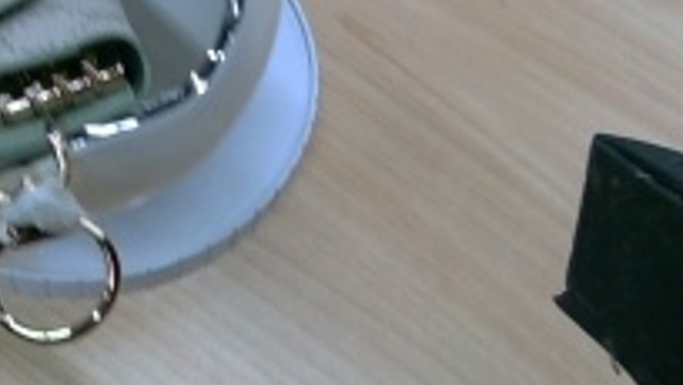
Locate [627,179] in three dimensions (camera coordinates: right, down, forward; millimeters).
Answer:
(32, -2, 91)

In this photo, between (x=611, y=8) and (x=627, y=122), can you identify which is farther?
(x=611, y=8)

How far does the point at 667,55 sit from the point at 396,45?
0.120 meters

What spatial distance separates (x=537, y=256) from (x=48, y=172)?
18.1 centimetres

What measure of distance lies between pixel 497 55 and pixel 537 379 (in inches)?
5.05

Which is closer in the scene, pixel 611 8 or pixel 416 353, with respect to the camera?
pixel 416 353

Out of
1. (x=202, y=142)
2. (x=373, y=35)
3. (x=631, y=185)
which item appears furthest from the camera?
(x=373, y=35)

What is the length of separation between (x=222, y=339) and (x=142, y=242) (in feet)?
0.128

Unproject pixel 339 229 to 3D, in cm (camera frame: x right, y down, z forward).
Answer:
(-0.2, 1.2, 25.4)

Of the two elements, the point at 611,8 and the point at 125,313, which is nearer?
the point at 125,313

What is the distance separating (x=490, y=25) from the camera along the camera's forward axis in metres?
0.315

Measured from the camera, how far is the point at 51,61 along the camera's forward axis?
0.147m

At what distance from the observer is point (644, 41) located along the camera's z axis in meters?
0.332

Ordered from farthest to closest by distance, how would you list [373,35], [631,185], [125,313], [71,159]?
[373,35] > [125,313] > [71,159] > [631,185]

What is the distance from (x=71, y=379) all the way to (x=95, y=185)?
0.080 m

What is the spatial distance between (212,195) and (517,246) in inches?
4.29

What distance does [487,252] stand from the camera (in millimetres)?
265

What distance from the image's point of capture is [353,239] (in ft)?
0.833

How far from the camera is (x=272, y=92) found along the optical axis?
0.837 ft

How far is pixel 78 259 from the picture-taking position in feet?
0.687

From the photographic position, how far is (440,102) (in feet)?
0.949

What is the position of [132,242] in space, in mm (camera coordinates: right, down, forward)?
(-63, 16, 216)

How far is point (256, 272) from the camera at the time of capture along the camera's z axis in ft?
0.782
